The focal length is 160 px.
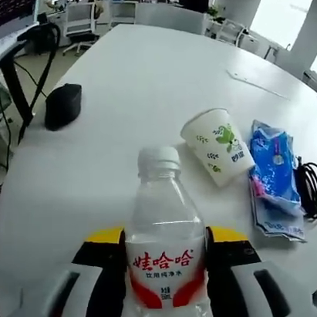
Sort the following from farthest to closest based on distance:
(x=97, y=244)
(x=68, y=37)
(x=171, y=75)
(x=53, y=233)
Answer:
(x=68, y=37)
(x=171, y=75)
(x=53, y=233)
(x=97, y=244)

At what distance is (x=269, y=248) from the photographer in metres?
0.151

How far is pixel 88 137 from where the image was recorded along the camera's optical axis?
0.681 feet

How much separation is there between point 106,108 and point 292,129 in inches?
17.71

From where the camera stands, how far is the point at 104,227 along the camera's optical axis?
0.149 metres

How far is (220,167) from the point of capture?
0.539 feet

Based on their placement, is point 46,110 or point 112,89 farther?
point 112,89

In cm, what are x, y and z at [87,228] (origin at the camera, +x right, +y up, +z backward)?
(-7.3, -7.1, -14.4)

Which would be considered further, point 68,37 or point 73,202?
point 68,37

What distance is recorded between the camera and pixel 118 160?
195 millimetres

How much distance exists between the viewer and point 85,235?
5.51 inches

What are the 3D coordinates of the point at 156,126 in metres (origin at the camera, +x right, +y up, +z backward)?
(-0.002, 0.046, -0.236)

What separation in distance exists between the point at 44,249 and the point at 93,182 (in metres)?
0.099

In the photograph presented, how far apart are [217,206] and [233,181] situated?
0.046 meters

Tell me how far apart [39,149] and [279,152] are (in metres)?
0.357

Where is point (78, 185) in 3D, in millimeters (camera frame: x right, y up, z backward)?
(-92, -31, -169)

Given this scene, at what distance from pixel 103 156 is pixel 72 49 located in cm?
312.6

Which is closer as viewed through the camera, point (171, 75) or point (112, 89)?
point (112, 89)

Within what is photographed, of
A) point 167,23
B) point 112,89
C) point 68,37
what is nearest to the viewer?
point 112,89

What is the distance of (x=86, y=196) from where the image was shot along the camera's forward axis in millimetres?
164

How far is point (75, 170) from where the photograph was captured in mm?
178

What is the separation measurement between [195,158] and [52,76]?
224.4cm

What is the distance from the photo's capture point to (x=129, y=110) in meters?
0.248
